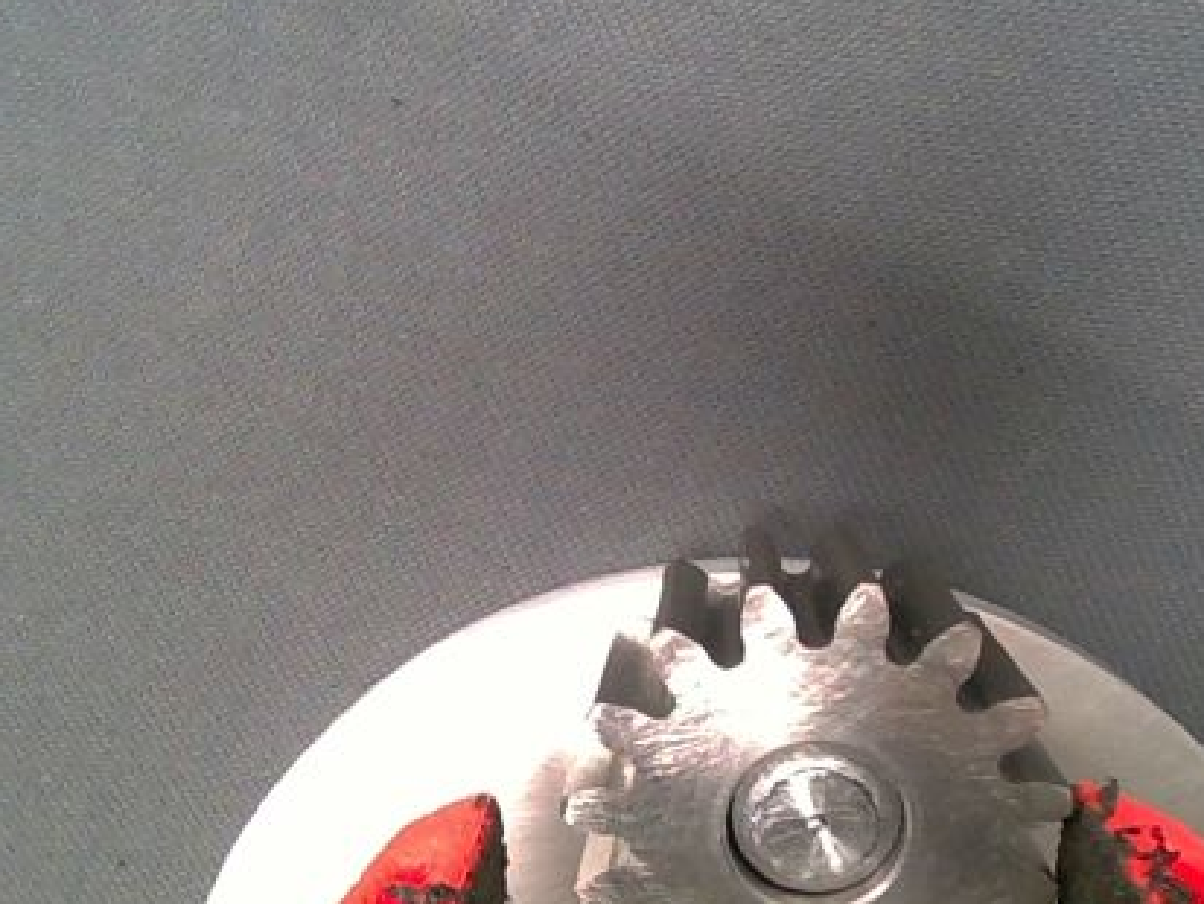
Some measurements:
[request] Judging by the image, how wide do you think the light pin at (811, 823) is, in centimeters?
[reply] 1.4 centimeters
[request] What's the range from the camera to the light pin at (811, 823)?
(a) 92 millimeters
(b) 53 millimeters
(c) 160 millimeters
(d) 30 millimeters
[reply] a
